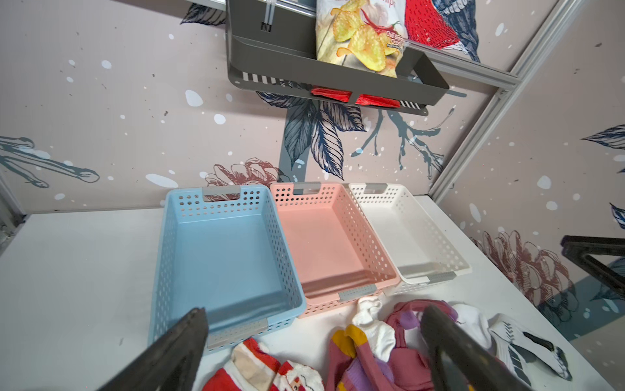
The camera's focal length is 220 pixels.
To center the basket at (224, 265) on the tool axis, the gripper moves 17.6 cm to the left and 24.2 cm down.
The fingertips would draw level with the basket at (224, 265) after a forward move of 27.4 cm.
